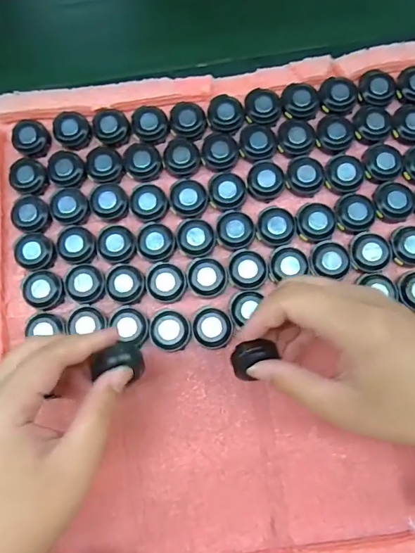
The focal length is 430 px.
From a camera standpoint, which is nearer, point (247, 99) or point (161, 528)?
point (161, 528)

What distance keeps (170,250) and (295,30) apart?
0.989 m

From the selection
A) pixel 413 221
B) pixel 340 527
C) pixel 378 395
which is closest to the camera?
pixel 378 395

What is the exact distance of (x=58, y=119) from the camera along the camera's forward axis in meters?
0.350

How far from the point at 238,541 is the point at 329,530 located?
61 mm

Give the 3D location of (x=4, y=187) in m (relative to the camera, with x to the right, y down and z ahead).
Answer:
(-0.163, -0.071, 0.347)

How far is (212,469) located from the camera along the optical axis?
0.298 metres

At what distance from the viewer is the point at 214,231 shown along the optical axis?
0.326 metres

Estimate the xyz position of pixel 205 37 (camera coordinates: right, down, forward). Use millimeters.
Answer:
(-6, -630, 1141)

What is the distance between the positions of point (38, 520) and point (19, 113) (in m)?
0.303

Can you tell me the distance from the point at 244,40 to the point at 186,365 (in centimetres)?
107.1

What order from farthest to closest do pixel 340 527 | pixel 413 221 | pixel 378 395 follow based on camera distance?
1. pixel 413 221
2. pixel 340 527
3. pixel 378 395

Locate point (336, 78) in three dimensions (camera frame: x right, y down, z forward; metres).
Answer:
(0.104, -0.160, 0.349)

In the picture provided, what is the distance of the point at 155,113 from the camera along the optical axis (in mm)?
347

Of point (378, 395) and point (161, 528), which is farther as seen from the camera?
point (161, 528)

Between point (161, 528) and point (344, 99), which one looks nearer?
point (161, 528)

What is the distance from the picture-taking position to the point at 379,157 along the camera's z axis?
33.0 cm

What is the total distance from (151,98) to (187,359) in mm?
209

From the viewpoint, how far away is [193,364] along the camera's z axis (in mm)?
316

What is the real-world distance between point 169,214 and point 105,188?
0.174 ft

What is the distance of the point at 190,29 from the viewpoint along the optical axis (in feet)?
3.707

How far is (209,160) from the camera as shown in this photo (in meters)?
0.339

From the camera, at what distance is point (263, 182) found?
1.083 ft
